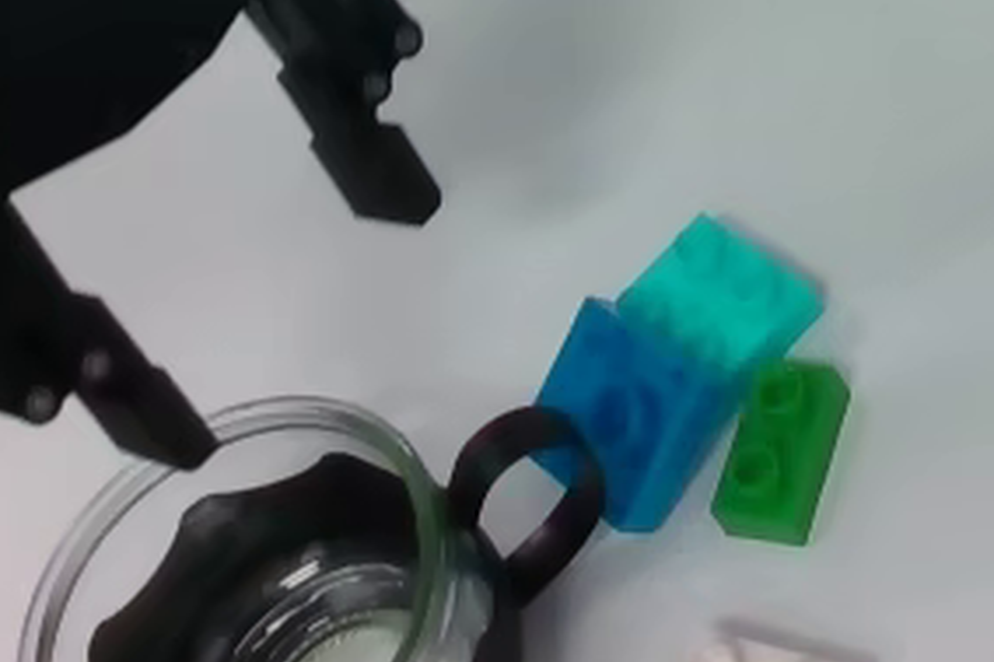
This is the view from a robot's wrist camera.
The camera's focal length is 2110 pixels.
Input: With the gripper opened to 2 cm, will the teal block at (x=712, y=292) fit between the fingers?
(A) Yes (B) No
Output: (B)
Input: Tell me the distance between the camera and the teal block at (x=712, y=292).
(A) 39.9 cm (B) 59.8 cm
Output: (A)
